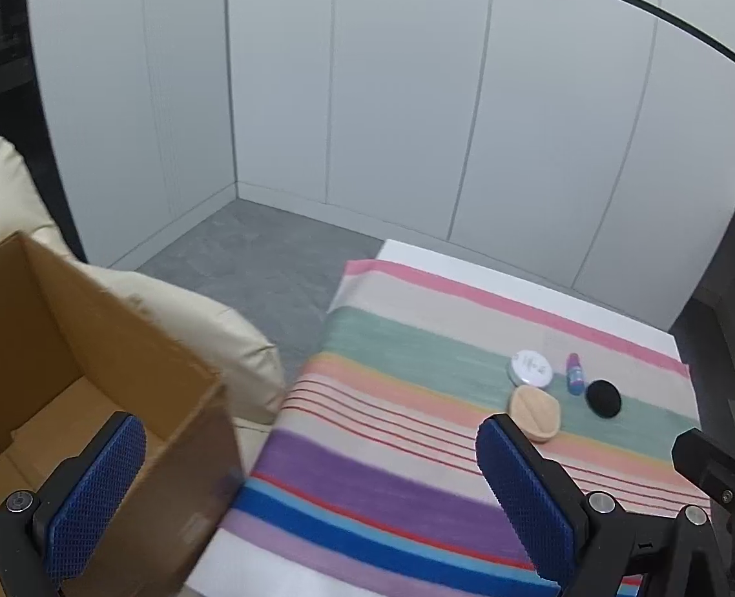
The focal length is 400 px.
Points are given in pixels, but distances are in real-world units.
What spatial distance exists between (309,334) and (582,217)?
908 millimetres

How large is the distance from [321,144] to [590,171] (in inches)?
35.15

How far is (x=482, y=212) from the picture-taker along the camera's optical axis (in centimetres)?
122.9

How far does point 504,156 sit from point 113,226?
4.000 feet

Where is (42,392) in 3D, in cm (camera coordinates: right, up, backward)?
(-37.0, -11.1, -33.4)

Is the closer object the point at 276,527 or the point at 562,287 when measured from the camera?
the point at 276,527

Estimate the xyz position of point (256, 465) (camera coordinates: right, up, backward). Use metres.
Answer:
(-0.097, -0.152, -0.327)

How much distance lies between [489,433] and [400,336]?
369mm

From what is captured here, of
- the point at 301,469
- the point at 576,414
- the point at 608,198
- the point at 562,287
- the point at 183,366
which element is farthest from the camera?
the point at 562,287

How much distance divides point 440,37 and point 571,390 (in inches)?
38.93

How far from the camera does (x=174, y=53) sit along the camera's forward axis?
0.974 m

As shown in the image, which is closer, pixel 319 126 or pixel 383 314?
pixel 383 314

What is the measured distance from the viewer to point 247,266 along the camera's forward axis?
127.0cm

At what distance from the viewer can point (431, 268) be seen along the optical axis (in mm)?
583

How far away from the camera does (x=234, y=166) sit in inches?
59.34

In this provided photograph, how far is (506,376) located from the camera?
444 mm

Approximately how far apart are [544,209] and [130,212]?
1.313m

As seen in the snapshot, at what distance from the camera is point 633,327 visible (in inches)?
21.33

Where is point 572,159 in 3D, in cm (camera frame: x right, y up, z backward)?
(61.5, 40.0, -100.3)

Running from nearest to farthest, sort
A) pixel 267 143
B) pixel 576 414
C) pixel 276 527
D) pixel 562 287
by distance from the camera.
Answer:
pixel 276 527 < pixel 576 414 < pixel 562 287 < pixel 267 143

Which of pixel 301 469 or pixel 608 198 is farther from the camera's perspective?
pixel 608 198

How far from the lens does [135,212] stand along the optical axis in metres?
1.109

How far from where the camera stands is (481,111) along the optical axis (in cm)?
103.5
